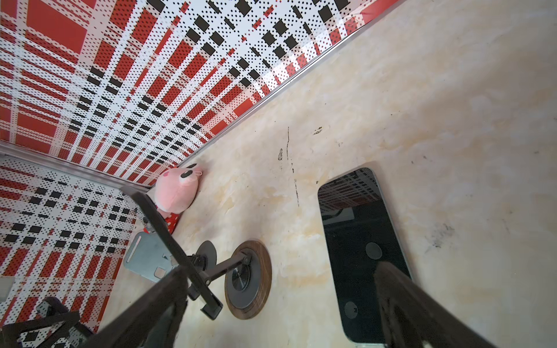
Swiping the pink plush toy toward the gripper: left or right, from the camera's view?
right
Pushing it toward the image centre, which direction does the pink plush toy go: left or right?
right
In a depth image where larger numbers mean farther from the camera, which would have the larger value, the pink plush toy or the phone?
the pink plush toy
Is the claim 'the phone is nearer the camera than the pink plush toy' false?
no
Discarding the one that sits lower in the picture, which of the phone or the pink plush toy is kept?
the pink plush toy
